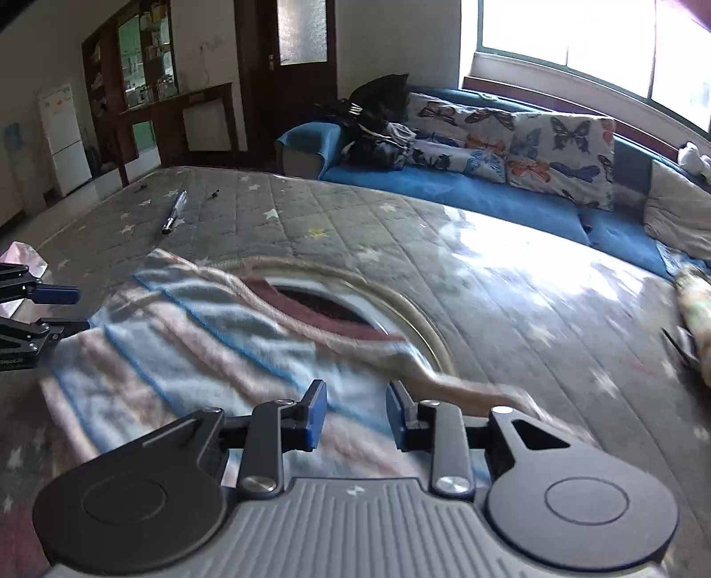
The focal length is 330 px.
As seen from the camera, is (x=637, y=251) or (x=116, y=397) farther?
(x=637, y=251)

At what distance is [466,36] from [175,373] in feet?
7.234

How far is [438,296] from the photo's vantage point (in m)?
0.285

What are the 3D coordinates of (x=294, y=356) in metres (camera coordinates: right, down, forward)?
(-0.044, 0.036, 0.239)

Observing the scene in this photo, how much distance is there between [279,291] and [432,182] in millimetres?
1184

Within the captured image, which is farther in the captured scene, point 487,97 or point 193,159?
point 193,159

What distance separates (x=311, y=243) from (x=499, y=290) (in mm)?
200

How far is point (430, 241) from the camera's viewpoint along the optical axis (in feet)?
1.154

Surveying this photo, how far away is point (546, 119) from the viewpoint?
123.5cm

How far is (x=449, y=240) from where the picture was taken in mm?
355

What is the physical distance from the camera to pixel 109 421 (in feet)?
0.616

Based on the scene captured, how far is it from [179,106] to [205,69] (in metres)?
0.526

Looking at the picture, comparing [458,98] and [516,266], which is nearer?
[516,266]

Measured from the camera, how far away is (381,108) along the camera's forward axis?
152.8cm

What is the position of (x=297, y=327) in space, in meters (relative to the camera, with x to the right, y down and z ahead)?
(-0.046, 0.016, 0.260)

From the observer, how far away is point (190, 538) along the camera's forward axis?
0.040 m

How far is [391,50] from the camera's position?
1.515 meters

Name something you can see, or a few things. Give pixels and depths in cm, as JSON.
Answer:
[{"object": "pen", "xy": [173, 218], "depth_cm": 40.5}, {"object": "blue sofa", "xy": [445, 187], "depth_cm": 125.0}, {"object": "quilted mattress", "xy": [311, 214], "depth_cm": 40.3}]
